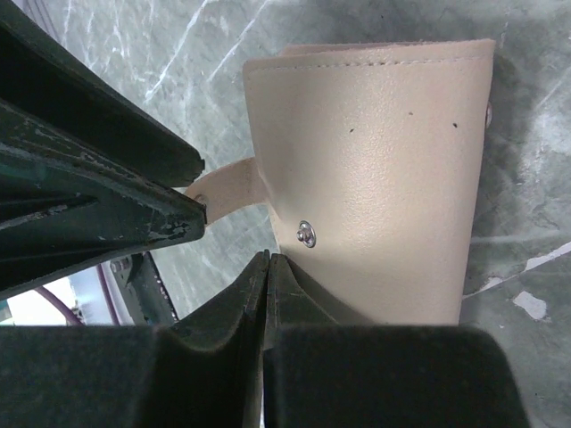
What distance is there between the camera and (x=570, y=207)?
8.6cm

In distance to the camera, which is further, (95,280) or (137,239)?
(95,280)

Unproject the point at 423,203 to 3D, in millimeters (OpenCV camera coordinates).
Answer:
(33, -2, 92)

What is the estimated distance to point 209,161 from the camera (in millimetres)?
212

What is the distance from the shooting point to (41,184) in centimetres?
9.7

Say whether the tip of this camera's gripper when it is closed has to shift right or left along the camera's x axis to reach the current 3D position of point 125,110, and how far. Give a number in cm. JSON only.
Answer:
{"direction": "left", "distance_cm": 4.5}

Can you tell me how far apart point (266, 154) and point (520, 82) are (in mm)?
73

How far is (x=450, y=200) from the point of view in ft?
0.298

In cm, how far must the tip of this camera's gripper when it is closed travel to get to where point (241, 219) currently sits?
5.6

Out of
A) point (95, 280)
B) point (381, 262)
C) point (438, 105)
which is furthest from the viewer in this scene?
point (95, 280)

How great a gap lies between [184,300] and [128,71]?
17.3cm

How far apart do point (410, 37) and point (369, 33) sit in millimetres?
14

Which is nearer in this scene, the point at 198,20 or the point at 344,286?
the point at 344,286

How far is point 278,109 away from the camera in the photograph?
0.115 metres

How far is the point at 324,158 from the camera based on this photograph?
10.6 cm

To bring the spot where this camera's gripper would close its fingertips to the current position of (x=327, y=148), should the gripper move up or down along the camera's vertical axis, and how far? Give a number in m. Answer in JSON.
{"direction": "up", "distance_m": 0.036}

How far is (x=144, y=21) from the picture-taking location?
0.235 meters

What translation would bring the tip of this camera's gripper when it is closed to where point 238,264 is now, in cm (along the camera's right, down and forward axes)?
(-2.0, 1.0, 6.4)

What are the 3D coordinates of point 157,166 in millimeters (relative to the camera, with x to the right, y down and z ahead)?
(-46, -17, 140)

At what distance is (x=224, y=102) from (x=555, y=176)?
0.142 meters

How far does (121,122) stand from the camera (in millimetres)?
126

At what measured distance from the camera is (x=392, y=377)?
3.1 cm

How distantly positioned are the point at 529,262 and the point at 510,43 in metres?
0.053

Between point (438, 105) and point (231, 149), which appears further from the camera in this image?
point (231, 149)

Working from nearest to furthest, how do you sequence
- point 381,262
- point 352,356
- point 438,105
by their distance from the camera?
point 352,356, point 438,105, point 381,262

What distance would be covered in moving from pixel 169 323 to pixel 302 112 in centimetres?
27.7

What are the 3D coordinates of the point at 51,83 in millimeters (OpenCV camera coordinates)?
(-69, -38, 112)
